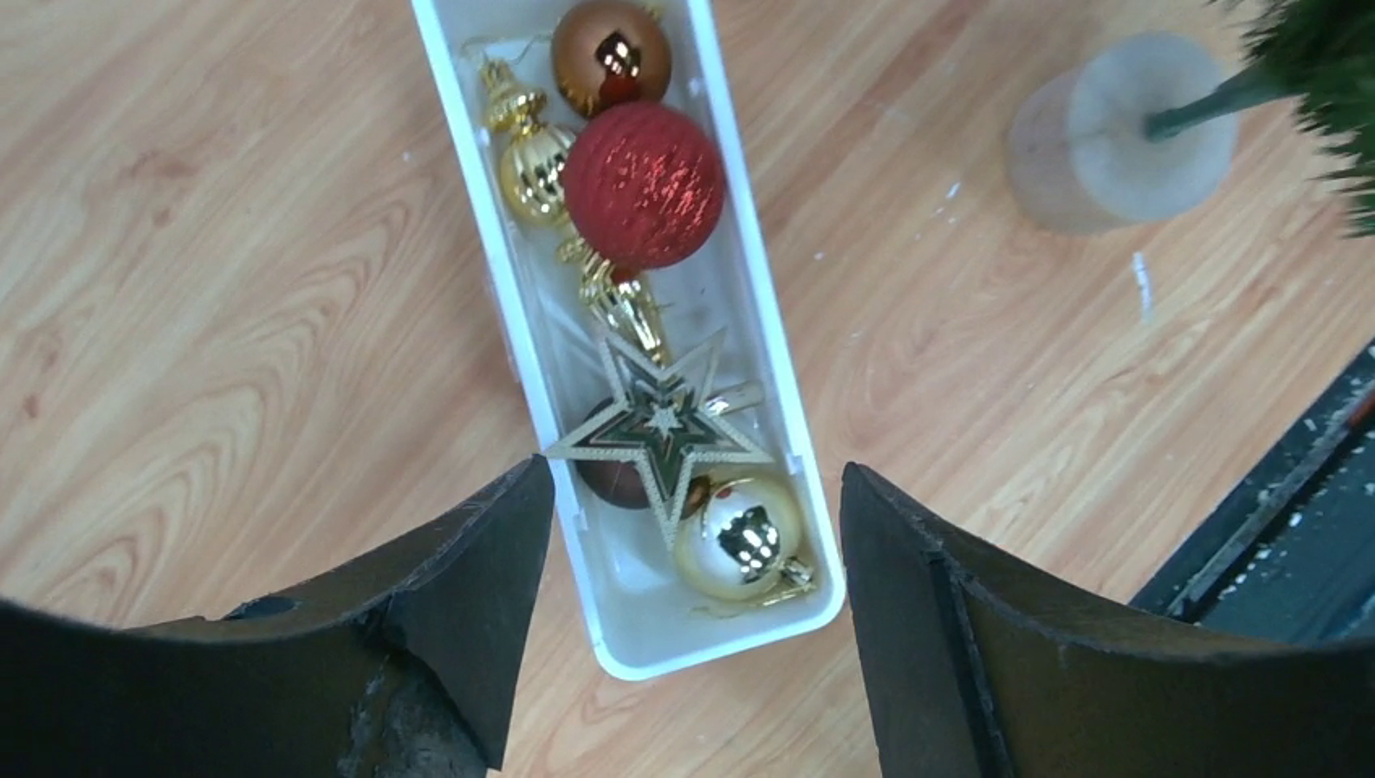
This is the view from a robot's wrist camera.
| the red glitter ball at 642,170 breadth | 5.4cm |
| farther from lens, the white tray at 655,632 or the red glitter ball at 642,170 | the white tray |
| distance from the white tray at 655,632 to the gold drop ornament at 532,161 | 19.2cm |
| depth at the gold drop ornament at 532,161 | 26.5cm |
